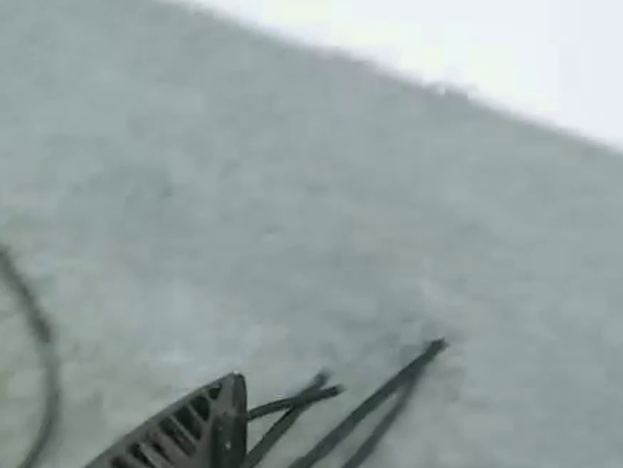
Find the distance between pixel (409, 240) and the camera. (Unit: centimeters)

About 35.7 cm

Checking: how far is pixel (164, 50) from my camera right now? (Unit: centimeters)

About 40.0 cm

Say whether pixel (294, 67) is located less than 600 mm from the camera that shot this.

Yep

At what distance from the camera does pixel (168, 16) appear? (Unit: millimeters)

About 427 mm

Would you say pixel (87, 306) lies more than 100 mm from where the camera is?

Yep

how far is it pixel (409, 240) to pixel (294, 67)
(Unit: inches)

About 6.1 in

